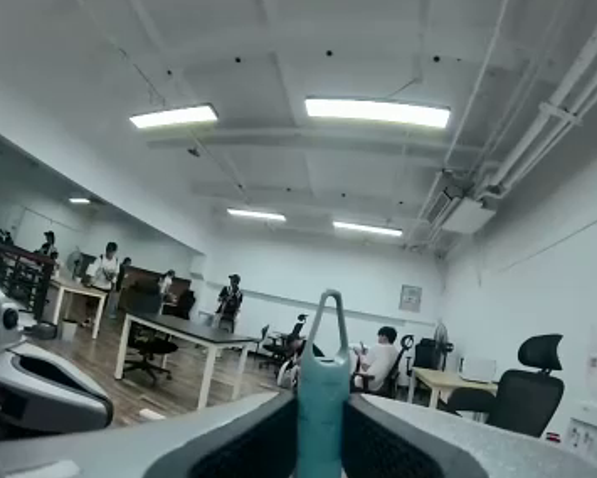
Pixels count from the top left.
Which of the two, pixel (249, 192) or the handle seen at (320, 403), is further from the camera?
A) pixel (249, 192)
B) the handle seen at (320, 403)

A) pixel (249, 192)

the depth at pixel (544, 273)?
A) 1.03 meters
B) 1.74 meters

B) 1.74 meters

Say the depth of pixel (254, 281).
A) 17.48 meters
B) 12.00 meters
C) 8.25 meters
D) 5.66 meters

D) 5.66 meters

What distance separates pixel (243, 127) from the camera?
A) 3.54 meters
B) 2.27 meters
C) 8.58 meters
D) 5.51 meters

A) 3.54 meters

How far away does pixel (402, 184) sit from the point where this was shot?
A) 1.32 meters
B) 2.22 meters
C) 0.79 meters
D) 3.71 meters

D) 3.71 meters

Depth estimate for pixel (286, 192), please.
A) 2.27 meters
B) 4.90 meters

B) 4.90 meters

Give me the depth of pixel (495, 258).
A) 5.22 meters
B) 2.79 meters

B) 2.79 meters

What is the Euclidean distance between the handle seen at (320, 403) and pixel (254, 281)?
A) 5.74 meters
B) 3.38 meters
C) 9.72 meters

A) 5.74 meters

